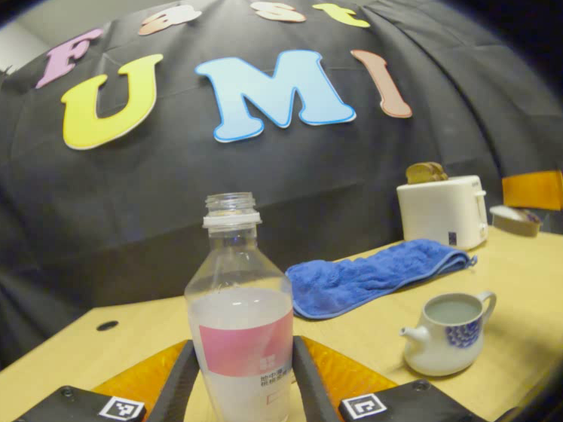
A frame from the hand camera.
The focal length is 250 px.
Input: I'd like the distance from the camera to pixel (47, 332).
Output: 415 mm
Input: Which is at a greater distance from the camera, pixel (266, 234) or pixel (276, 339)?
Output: pixel (266, 234)
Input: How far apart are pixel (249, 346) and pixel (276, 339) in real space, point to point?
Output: 15 mm
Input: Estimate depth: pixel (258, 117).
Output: 559 mm
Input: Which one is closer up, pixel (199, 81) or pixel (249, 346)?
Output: pixel (249, 346)
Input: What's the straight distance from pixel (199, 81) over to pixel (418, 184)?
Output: 618 mm
